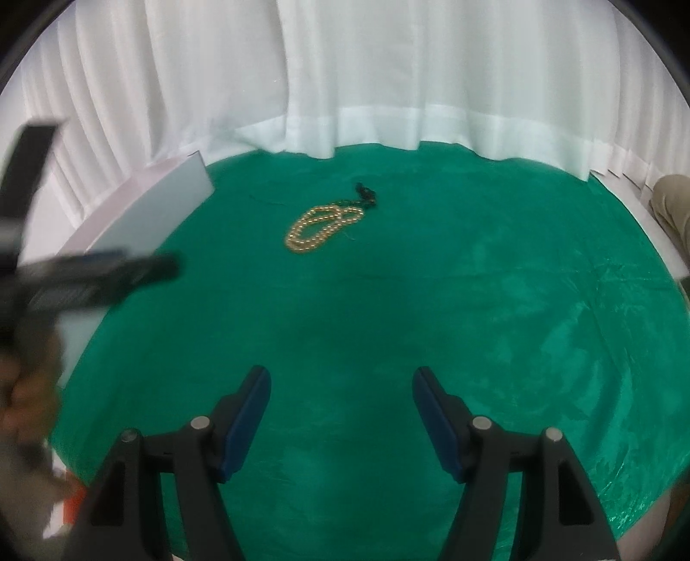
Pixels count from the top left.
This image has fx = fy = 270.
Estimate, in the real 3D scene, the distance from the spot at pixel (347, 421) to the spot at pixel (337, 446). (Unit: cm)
2.1 centimeters
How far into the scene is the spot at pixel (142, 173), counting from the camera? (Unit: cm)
49.2 centimeters
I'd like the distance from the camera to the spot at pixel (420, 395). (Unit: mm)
100 millimeters
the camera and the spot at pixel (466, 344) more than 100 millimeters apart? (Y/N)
Y
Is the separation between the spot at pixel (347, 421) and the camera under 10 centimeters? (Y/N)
N
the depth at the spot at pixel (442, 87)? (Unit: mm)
370 millimeters
